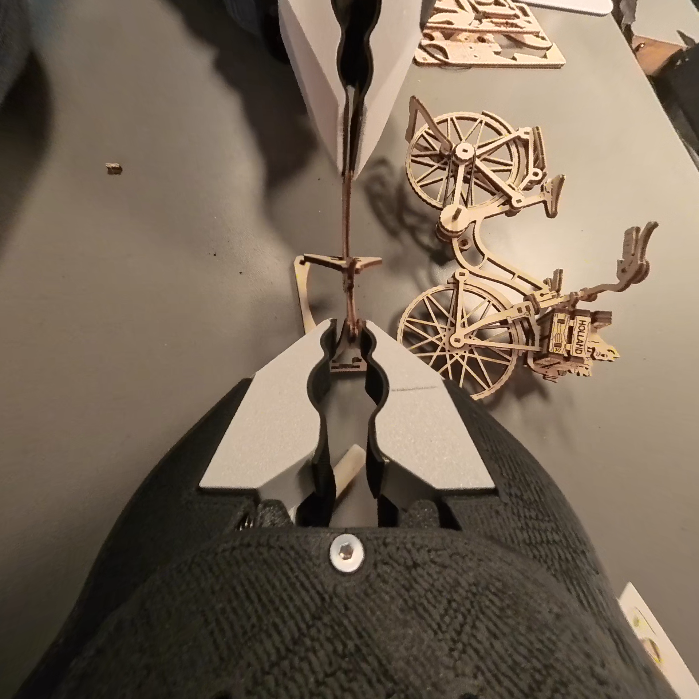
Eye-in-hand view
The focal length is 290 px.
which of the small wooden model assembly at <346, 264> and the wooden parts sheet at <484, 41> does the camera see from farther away wooden parts sheet
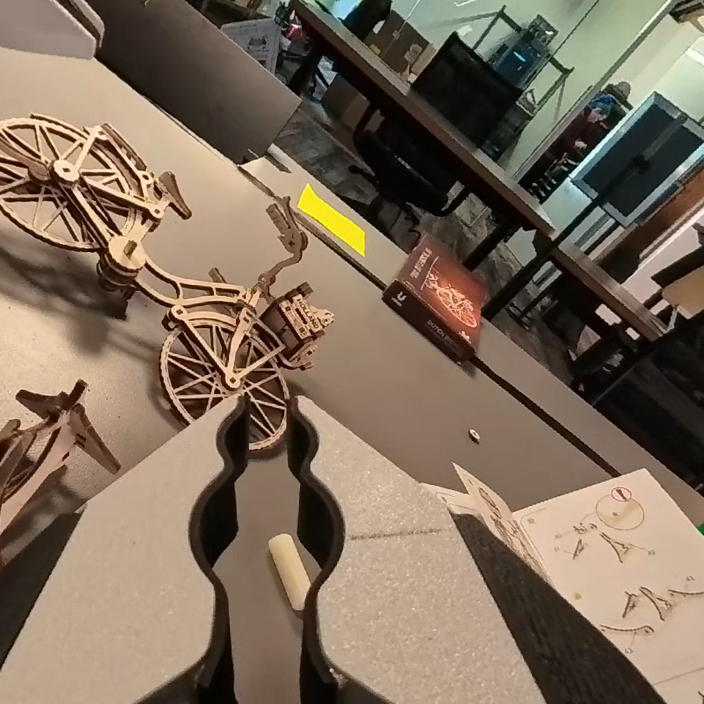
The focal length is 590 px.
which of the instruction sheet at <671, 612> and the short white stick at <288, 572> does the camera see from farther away instruction sheet
